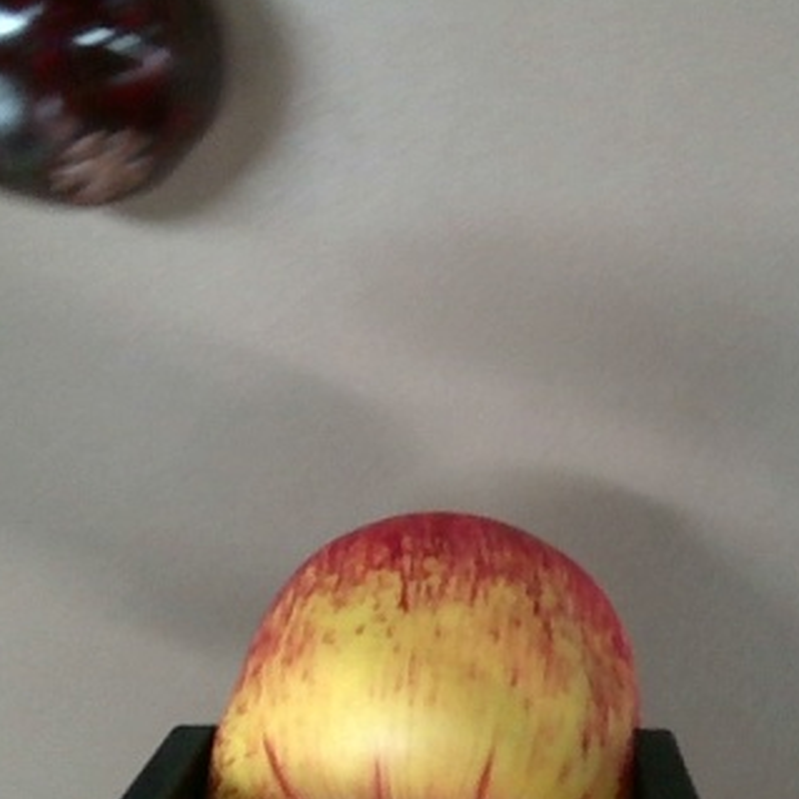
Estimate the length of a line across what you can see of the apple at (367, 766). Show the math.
Real size ~ 6.0 cm
Edges: (212, 760), (630, 778)
Size in the image = sqrt((630 - 212)**2 + (778 - 760)**2) = 418 px
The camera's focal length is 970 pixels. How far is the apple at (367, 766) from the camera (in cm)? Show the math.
Depth = focal length * real size / size in the image = 970 * 6.0 / 418 = 13.9 cm
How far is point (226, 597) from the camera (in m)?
0.243
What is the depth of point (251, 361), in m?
0.230
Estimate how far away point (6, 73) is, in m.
0.170
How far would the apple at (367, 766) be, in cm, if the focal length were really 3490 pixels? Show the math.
Depth = focal length * real size / size in the image = 3490 * 6.0 / 418 = 50.1 cm
